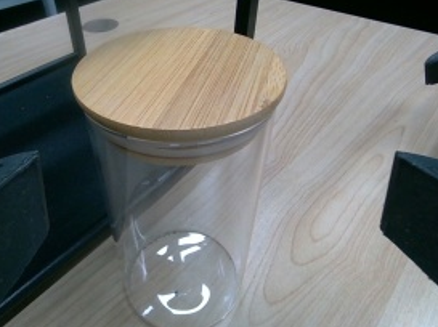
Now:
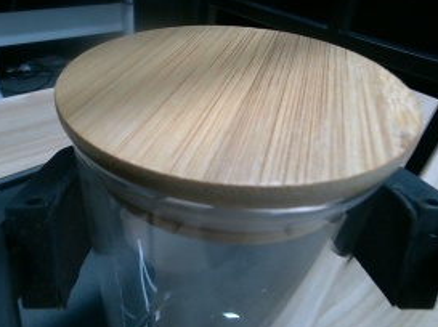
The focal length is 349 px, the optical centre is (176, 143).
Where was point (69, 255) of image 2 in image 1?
on the gripper
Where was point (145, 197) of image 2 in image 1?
on the gripper
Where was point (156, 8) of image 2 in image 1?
out of view
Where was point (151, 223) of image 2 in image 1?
on the gripper
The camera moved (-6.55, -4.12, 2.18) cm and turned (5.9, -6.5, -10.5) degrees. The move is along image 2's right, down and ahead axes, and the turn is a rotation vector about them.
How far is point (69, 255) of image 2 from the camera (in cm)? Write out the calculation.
Match in image 1: it moves with the camera, so can't triangulate
Depth by eye ~ 7.7 cm
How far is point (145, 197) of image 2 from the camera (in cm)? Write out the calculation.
Match in image 1: it moves with the camera, so can't triangulate
Depth by eye ~ 5.6 cm
